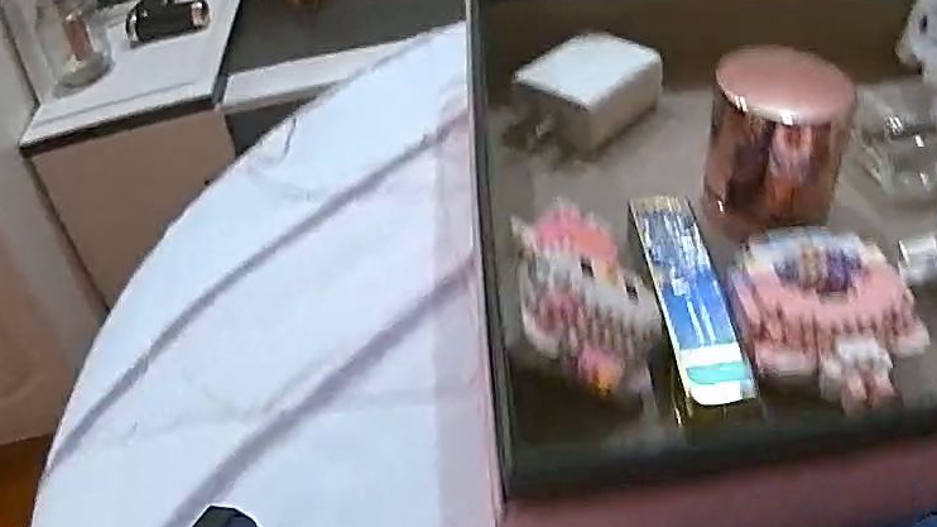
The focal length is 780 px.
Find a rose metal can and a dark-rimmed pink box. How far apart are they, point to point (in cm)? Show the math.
Rose metal can: at (777, 148), depth ≈ 22.9 cm
Dark-rimmed pink box: at (916, 470), depth ≈ 15.5 cm
Gap in the image plane ≈ 8.3 cm
Depth gap = 22.9 - 15.5 = 7.4 cm
Distance = √(gap in the image plane² + depth gap²) = √(8.3² + 7.4²) = 11.1 cm
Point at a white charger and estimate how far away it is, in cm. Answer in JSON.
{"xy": [587, 91], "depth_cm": 28.1}
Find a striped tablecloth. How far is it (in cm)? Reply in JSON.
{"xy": [297, 420], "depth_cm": 20.8}
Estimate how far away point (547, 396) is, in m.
0.211
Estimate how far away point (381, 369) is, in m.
0.222
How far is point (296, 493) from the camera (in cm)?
19.1
